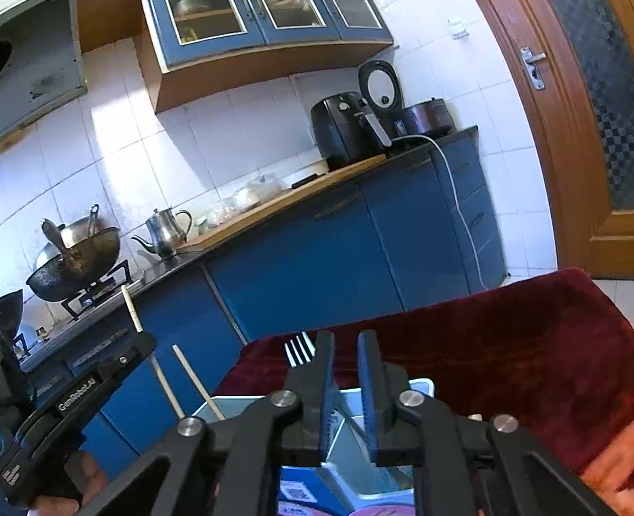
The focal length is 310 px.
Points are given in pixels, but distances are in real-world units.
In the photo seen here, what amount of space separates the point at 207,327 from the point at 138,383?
0.665 ft

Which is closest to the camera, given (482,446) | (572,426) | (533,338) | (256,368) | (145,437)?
(482,446)

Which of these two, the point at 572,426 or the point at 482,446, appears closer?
the point at 482,446

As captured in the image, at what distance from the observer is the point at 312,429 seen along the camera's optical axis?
0.071 m

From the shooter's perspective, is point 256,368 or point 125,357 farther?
point 256,368

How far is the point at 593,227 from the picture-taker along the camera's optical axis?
89.5cm

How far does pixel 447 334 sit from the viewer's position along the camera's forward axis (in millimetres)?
354

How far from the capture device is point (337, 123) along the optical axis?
1040 mm

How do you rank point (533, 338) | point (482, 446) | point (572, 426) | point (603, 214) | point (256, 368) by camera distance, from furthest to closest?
point (603, 214) → point (256, 368) → point (533, 338) → point (572, 426) → point (482, 446)

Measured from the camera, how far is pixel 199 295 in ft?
1.997

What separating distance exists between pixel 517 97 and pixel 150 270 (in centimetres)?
147.0

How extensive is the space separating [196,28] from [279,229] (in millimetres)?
747

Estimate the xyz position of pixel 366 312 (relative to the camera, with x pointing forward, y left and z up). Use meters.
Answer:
(0.851, -0.139, -0.153)

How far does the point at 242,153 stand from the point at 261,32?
1.603ft

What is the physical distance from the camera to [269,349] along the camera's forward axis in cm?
51.0

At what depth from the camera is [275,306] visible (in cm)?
70.2

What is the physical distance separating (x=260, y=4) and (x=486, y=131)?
3.554 feet

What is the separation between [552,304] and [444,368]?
0.531 ft

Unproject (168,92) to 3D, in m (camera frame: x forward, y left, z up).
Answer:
(0.865, 0.523, 0.563)

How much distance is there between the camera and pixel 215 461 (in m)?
0.063

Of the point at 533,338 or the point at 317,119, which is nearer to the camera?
the point at 533,338

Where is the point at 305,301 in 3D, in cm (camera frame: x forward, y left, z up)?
(74.3, 2.9, -10.5)

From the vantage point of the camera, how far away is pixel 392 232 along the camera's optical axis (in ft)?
2.970
